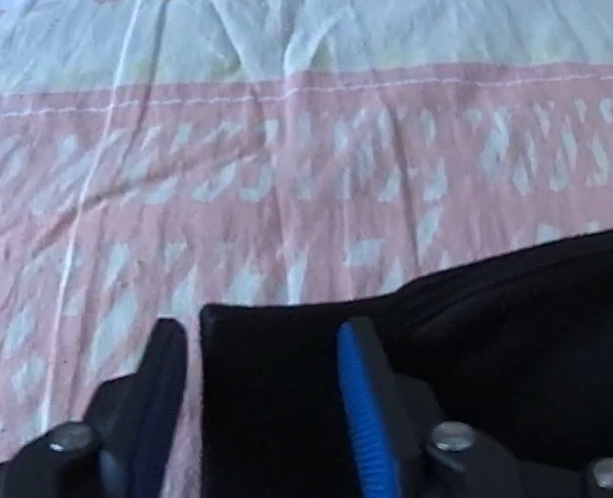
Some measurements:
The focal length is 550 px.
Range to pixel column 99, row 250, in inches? Approx. 5.8 in.
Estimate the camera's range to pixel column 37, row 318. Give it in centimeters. Approx. 13.5 cm.
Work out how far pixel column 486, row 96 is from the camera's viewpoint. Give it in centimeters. Approx. 17.9 cm.
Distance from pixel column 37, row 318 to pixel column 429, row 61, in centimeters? Approx. 15.7 cm.
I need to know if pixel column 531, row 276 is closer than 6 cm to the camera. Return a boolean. False
